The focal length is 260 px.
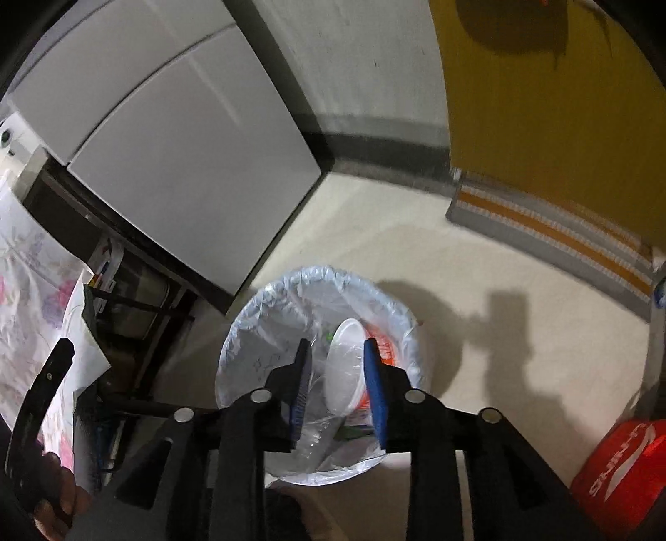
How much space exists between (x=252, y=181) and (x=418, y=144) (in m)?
0.47

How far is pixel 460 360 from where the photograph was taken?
0.48 metres

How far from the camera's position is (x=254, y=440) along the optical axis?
0.06 metres

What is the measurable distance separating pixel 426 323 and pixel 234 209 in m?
0.54

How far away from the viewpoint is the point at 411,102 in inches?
19.46

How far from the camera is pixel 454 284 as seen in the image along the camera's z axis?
1.800 ft

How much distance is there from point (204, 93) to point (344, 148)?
0.51 m

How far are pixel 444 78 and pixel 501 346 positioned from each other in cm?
56.2

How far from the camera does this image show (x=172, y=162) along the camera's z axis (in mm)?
421

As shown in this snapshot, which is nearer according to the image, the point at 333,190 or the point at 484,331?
the point at 484,331

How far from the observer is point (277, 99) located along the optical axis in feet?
1.82

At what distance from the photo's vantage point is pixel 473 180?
0.61 m

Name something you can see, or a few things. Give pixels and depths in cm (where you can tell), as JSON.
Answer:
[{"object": "clear plastic food tray", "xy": [316, 441]}, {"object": "striped threshold", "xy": [549, 224], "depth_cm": 49.7}, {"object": "round trash bin", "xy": [266, 316], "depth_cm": 37.4}, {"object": "red bag", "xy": [616, 474]}]

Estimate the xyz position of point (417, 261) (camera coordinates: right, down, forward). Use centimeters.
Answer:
(20.1, -5.7, 60.4)

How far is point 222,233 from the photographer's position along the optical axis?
611 millimetres

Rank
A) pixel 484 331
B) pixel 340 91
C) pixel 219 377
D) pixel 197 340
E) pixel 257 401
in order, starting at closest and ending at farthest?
pixel 257 401, pixel 219 377, pixel 484 331, pixel 340 91, pixel 197 340

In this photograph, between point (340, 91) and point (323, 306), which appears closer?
point (323, 306)

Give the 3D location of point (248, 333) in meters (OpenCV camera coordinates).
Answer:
(-0.129, 0.073, 0.361)
